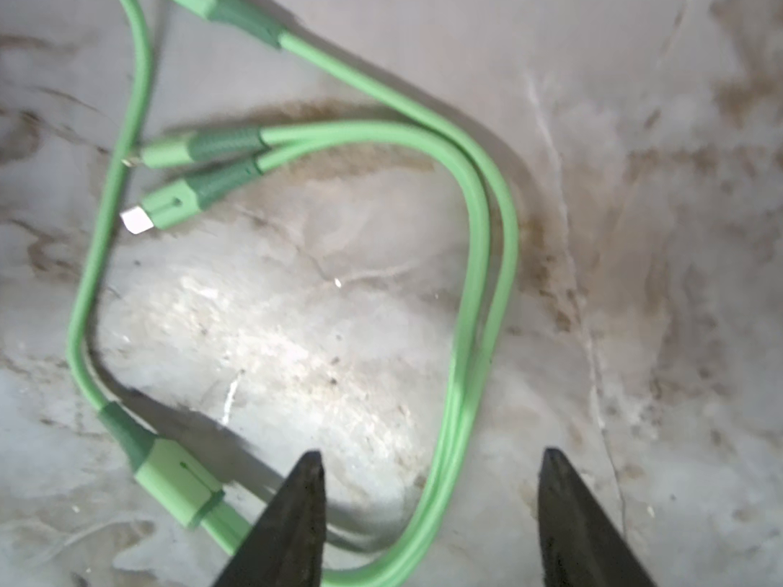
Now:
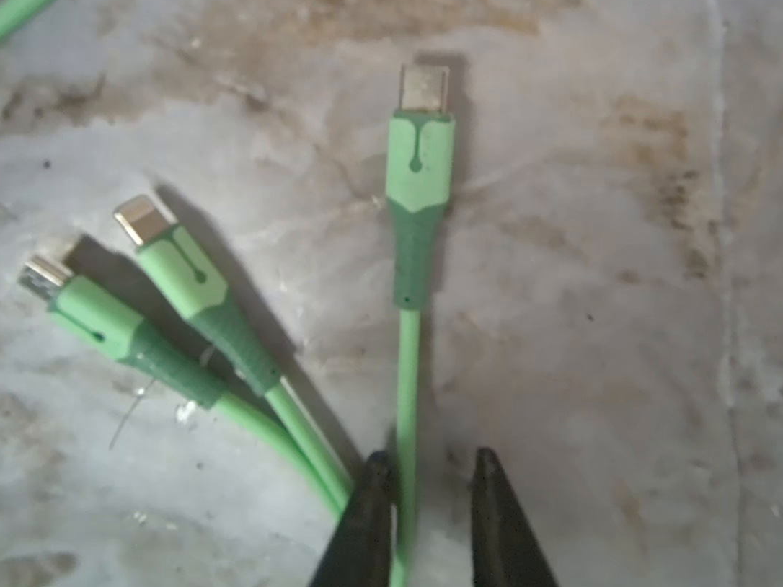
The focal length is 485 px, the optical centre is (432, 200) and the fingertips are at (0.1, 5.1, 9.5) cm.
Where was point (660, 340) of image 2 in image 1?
[541, 376]
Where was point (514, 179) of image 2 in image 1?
[427, 264]
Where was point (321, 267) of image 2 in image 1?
[304, 326]
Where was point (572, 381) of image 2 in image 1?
[481, 406]
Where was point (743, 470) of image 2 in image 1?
[620, 477]
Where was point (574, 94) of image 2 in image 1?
[462, 208]
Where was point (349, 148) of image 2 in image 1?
[317, 247]
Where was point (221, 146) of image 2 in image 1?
[239, 248]
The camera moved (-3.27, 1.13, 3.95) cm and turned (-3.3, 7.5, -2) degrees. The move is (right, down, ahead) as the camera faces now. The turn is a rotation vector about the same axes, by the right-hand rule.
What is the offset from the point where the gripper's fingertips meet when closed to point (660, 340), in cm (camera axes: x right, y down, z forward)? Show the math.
Same point in image 1: (541, 376)
Lens distortion: small
With the camera's turn undone = (541, 376) rotated by (3.3, -7.5, 2) degrees = (469, 344)
Shift in x = 469 - 660 = -191 px
Pixels from centre = 469 - 432 = 37 px
Depth = (focal length × move right - pixels from centre × move ahead) / shift = (485 × (-3.27) - 37 × 3.95) / (-191) = (-1585.95 - 146.15) / (-191) = -1732.1 / (-191) = 9.1 cm
Right of the camera ≈ 4.3 cm
Down from the camera ≈ 2.4 cm
Offset = (right, down, depth) - fingertips = (4.3, 2.4, 9.1) - (0.1, 5.1, 9.5) = (4.2, -2.7, -0.4) cm
Would closing now pinch that exact spot? no
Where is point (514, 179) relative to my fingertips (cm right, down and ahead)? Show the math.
Same point in image 1: (427, 264)
Lens distortion: small
With the camera's turn undone = (427, 264) rotated by (3.3, -7.5, 2) degrees = (362, 235)
Shift in x = 362 - 514 = -152 px
Pixels from centre = 362 - 432 = -70 px
Depth = (focal length × move right - pixels from centre × move ahead) / shift = (485 × (-3.27) - (-70) × 3.95) / (-152) = (-1585.95 - (-276.5)) / (-152) = -1309.45 / (-152) = 8.6 cm
Right of the camera = (x - centre x) × depth / focal length = (514 - 432) × 8.6 / 485 = 1.5 cm
Down from the camera = (y - centre y) × depth / focal length = (179 - 200) × 8.6 / 485 = -0.4 cm
Offset = (right, down, depth) - fingertips = (1.5, -0.4, 8.6) - (0.1, 5.1, 9.5) = (1.4, -5.5, -0.9) cm
Would closing now pinch that exact spot? no
